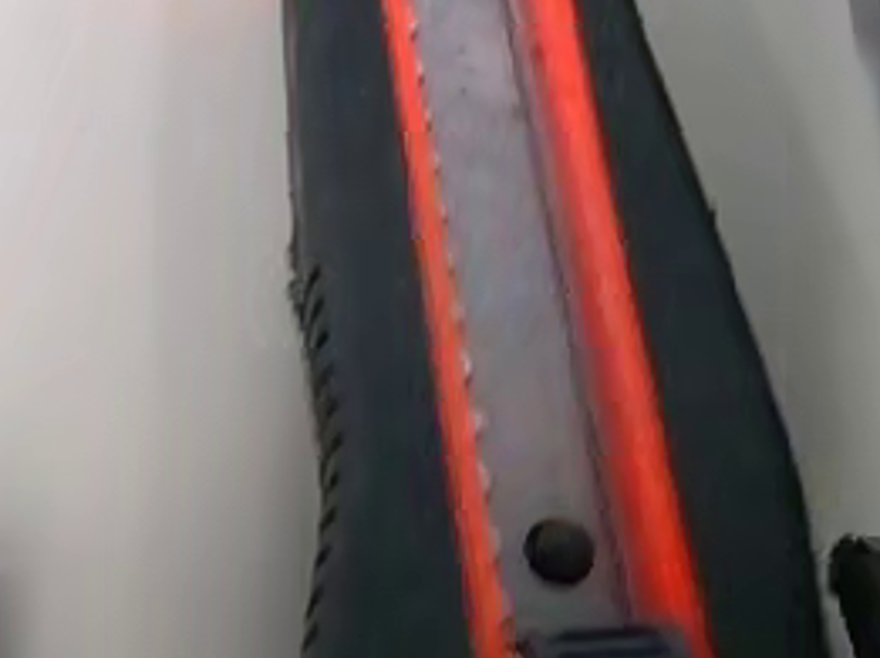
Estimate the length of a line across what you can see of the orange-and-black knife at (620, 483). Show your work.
True size: about 3.3 cm
Edges: (320, 487), (796, 481)
Apparent size = sqrt((796 - 320)^2 + (487 - 481)^2) = 476 px
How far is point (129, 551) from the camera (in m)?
0.105
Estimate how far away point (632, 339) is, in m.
0.097
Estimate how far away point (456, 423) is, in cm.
9.4
